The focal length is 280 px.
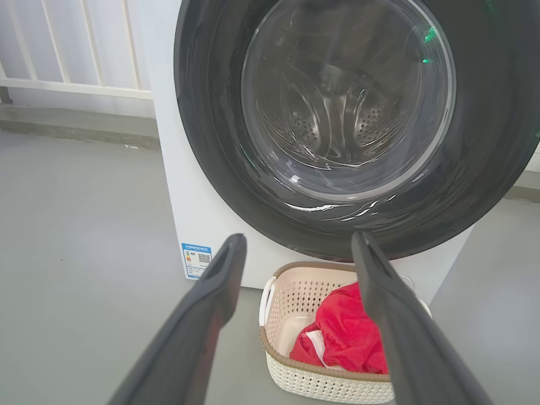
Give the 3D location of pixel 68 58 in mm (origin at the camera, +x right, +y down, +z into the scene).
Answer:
(-915, -659, 1319)

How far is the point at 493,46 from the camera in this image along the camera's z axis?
34.5 centimetres

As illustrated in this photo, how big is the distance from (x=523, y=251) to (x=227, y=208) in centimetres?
113.6

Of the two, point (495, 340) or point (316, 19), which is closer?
point (316, 19)

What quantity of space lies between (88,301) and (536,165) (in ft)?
6.143

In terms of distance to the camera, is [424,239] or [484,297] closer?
[424,239]

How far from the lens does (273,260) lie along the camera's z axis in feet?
1.973

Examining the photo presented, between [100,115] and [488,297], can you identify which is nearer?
[488,297]

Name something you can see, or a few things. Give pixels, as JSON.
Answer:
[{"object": "steel drum", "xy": [343, 112]}]

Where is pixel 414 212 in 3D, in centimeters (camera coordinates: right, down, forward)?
(26.1, 1.8, 46.7)

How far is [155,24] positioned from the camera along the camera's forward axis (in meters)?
0.416

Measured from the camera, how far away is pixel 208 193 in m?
0.560

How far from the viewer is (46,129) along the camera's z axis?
126.8 cm

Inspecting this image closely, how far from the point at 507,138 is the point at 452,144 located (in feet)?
0.251

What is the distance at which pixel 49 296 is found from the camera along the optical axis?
1.931 feet

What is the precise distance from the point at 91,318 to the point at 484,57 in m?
0.820

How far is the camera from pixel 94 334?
529mm

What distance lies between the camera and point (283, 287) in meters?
0.579
